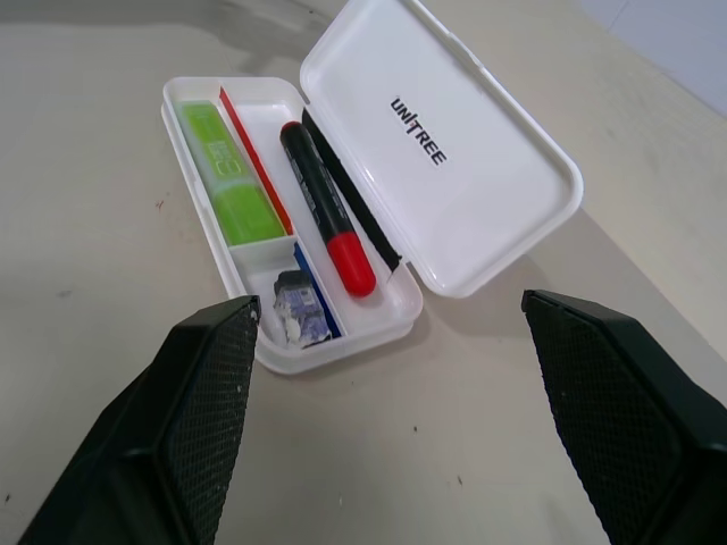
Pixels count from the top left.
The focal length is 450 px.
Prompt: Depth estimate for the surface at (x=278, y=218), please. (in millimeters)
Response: around 244 millimeters

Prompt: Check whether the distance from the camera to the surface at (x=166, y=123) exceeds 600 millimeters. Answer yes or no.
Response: no

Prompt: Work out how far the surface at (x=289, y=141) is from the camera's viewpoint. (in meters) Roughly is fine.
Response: around 0.28 meters

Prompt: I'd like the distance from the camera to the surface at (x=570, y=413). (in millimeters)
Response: around 81 millimeters

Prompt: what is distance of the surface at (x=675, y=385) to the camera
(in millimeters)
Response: around 62 millimeters

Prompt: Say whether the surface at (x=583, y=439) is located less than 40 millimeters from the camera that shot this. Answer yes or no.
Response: no

